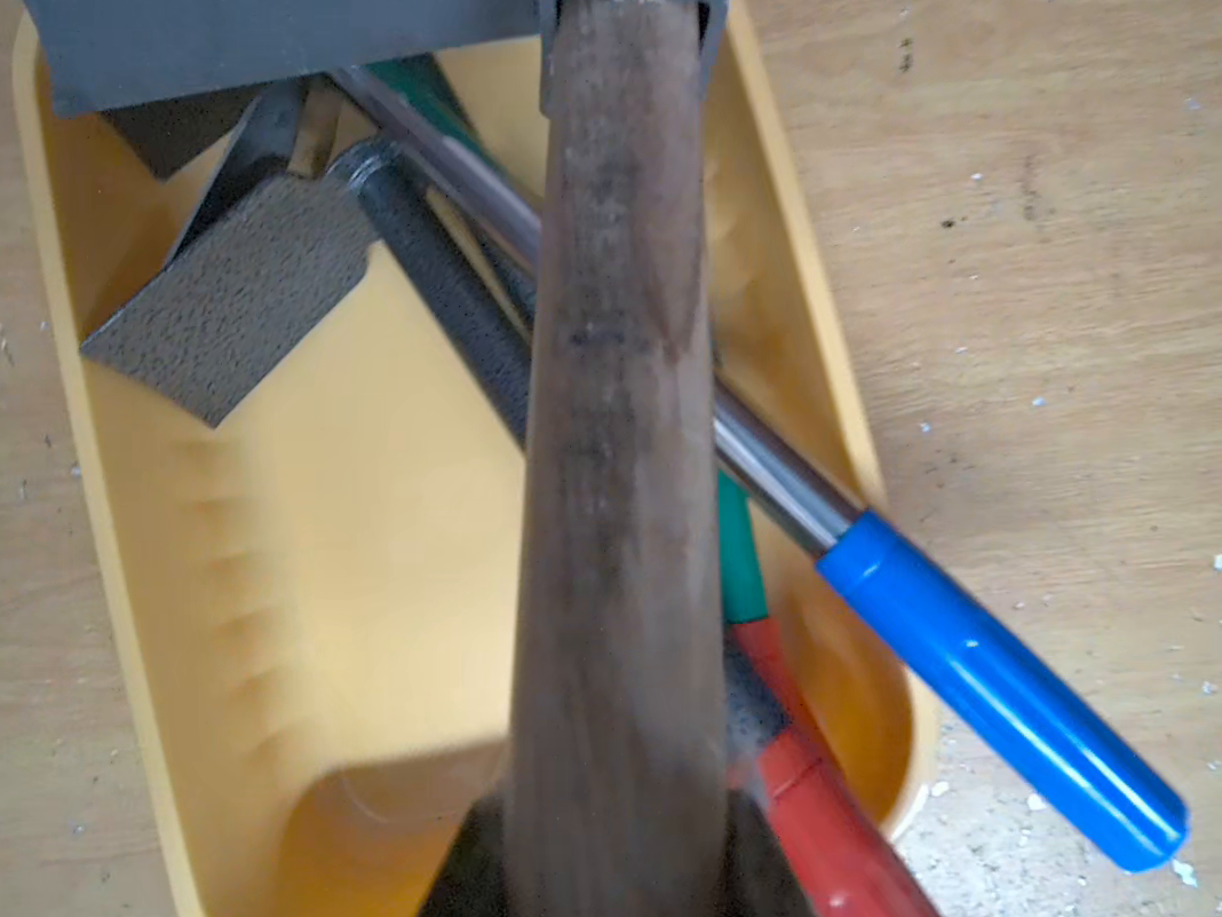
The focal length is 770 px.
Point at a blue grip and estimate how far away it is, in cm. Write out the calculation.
Location: (926, 617)
Edge pixels: (974, 729), (1040, 661)
Apparent size = sqrt((1040 - 974)^2 + (729 - 661)^2) = 95 px
Physical size: about 2.5 cm
Distance = focal length * physical size / apparent size = 770 * 2.5 / 95 = 20.3 cm
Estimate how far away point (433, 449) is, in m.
0.32
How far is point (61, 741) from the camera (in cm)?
31.8
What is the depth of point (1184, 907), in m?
0.30
